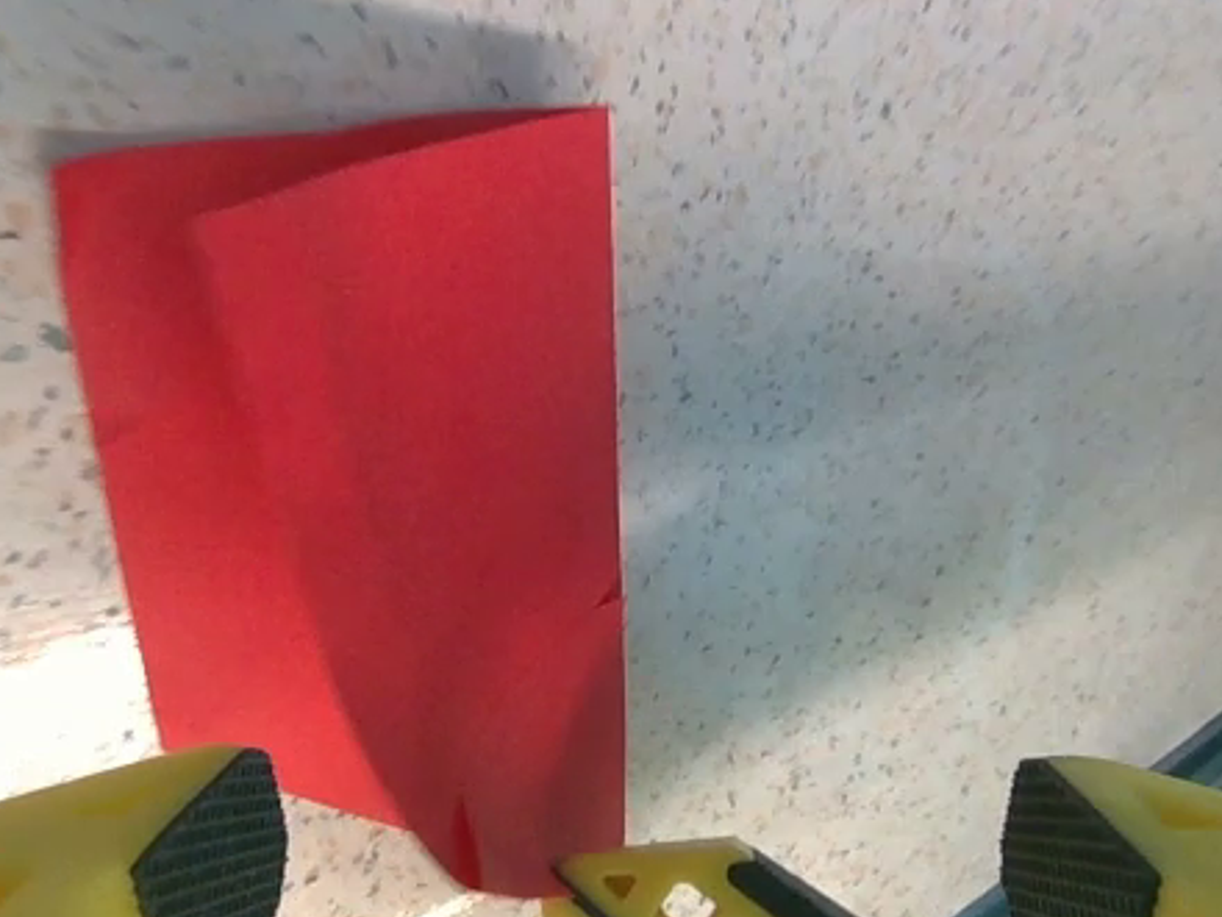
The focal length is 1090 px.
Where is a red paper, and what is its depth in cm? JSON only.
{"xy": [345, 337], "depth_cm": 17.8}
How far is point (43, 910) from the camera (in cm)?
6.2
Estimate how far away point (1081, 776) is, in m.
0.081
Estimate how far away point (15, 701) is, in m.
0.167
